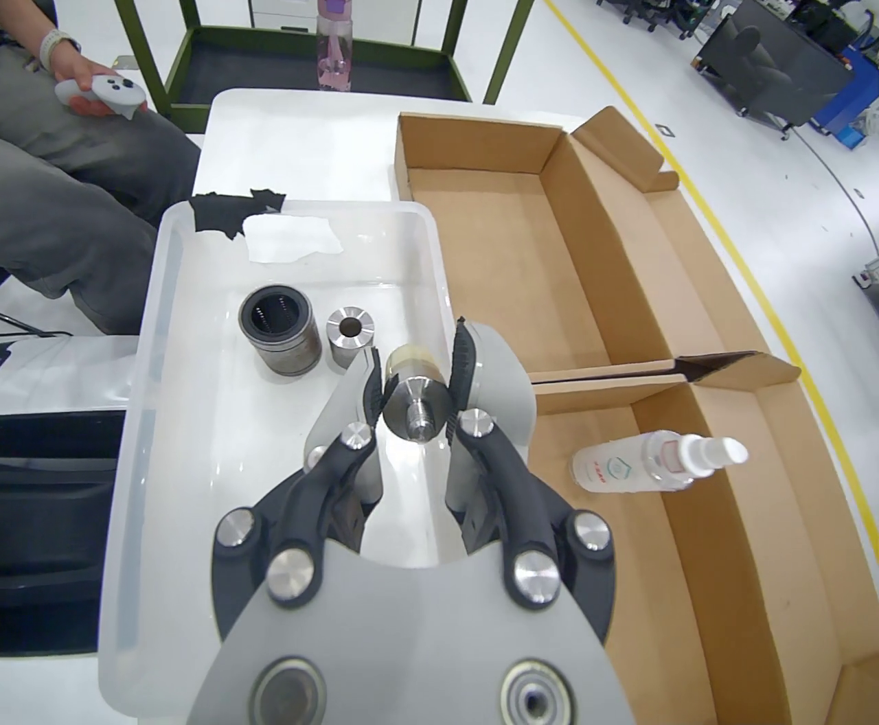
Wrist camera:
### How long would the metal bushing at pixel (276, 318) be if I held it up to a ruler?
Around 7.7 cm long.

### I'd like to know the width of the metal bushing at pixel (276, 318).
Close to 4.9 cm.

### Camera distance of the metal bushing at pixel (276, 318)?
Around 27.5 cm.

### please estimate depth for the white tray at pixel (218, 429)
Somewhere near 26.7 cm.

